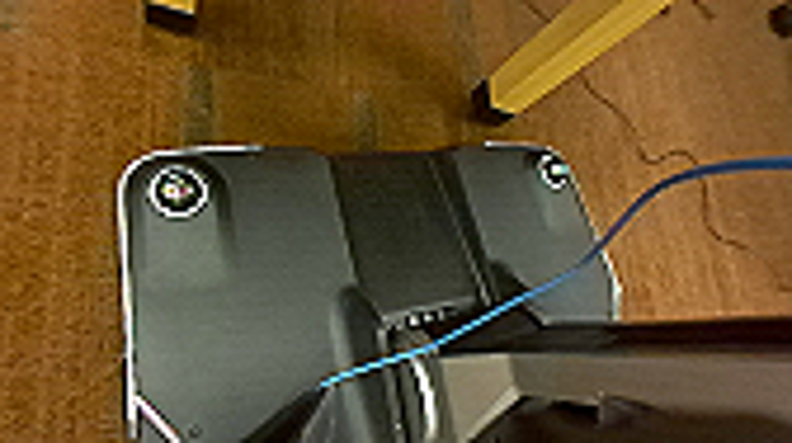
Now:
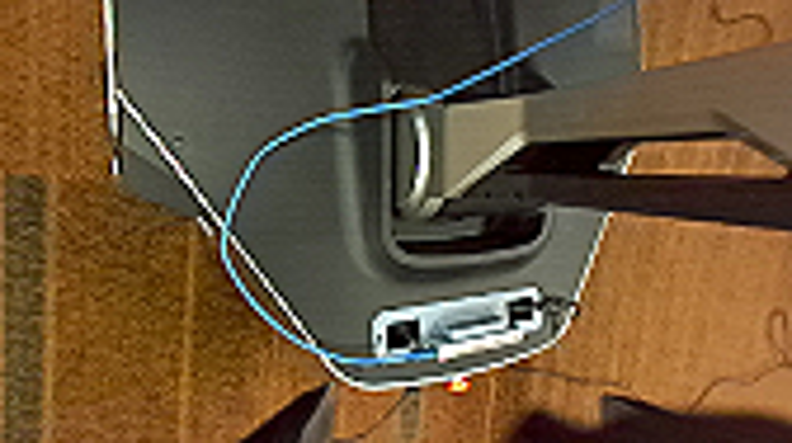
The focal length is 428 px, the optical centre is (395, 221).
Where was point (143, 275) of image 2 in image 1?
out of view
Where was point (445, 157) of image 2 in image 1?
[449, 406]
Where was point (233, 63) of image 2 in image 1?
[241, 343]
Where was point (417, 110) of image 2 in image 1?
[416, 360]
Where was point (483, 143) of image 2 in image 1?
[481, 395]
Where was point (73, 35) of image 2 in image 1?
[85, 313]
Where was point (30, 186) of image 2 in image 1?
out of view
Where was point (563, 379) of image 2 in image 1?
out of view
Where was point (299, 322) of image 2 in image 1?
out of view
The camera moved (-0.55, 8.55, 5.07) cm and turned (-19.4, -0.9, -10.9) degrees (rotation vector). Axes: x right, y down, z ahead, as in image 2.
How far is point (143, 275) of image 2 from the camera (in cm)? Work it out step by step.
Match in image 1: out of view, so can't triangulate
Estimated depth ≈ 64.4 cm
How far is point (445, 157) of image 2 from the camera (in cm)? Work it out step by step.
Match in image 1: (449, 406)
Lens distortion: small
Without the rotation = (449, 406) rotated by (19.4, 0.9, 10.9) degrees = (431, 258)
Parallax in y = 258 - 157 = 101 px
Pixels from centre = 258 - 221 = 37 px
Depth = (focal length · move down - pixels from centre · move ahead) / parallax = (428 · 8.55 - 37 · 5.07) / 101 = (3659.4 - 187.59) / 101 = 3471.81 / 101 = 34.4 cm
